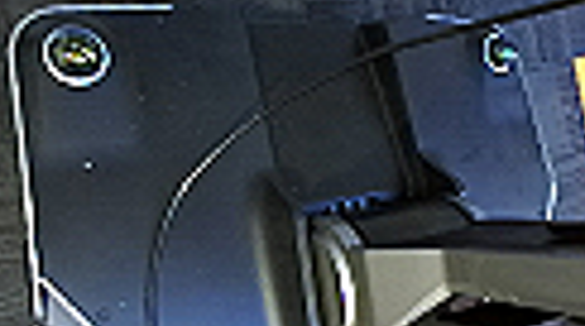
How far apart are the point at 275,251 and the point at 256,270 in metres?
0.027

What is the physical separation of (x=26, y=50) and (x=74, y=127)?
3.18 inches

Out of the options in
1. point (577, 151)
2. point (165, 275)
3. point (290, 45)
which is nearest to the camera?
point (165, 275)

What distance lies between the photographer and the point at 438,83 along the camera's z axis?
0.587 meters

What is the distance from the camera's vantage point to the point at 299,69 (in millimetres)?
555

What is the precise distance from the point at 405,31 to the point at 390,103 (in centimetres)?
10.1

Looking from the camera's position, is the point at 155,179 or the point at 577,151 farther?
the point at 577,151

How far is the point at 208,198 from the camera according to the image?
0.425 metres

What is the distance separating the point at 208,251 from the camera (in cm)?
41.0

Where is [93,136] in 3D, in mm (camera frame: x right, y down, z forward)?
(-184, -24, 402)

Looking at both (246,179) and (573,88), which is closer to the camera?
(246,179)

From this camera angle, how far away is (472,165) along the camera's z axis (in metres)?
0.572

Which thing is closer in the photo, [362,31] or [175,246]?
[175,246]

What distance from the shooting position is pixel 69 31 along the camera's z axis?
16.22 inches

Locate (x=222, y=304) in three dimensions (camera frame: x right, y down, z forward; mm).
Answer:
(-66, 135, 399)

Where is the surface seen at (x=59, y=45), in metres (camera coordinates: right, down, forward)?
(-0.214, -0.107, 0.406)

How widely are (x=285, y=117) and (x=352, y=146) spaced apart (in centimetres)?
9.3

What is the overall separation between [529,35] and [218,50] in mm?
952

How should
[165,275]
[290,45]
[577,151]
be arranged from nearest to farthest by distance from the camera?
1. [165,275]
2. [290,45]
3. [577,151]

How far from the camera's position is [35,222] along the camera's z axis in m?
0.366

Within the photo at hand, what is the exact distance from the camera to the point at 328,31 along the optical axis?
593 mm

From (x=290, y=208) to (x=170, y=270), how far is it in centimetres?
12.8

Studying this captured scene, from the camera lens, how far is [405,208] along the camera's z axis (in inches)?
16.93
